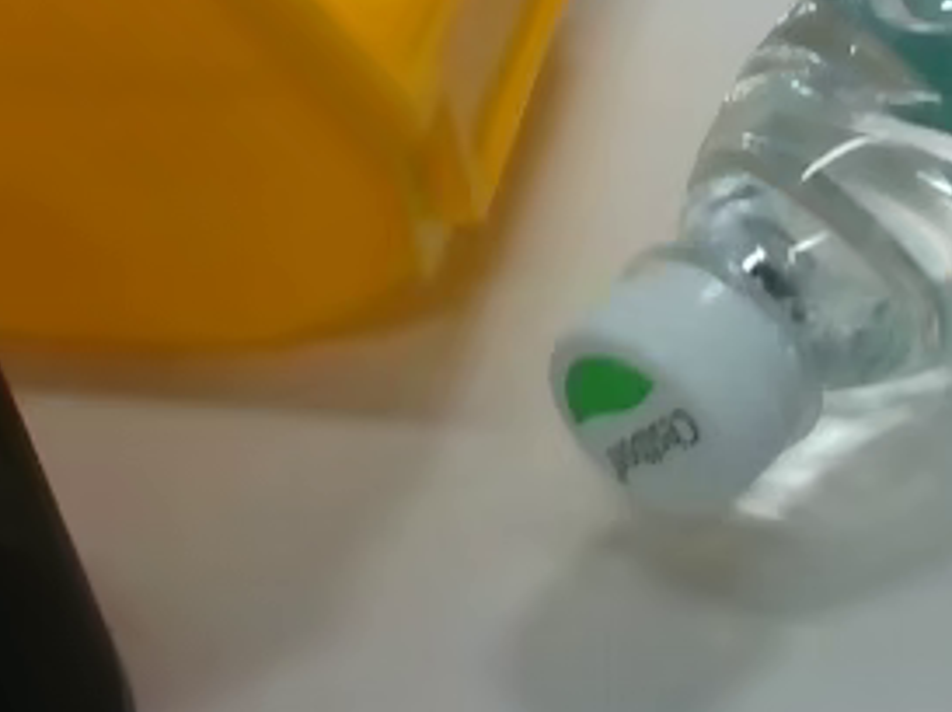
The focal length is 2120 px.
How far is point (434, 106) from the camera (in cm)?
30.1
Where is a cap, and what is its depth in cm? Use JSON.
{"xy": [681, 385], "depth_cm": 27.5}
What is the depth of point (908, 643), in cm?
28.8
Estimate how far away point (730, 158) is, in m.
0.30
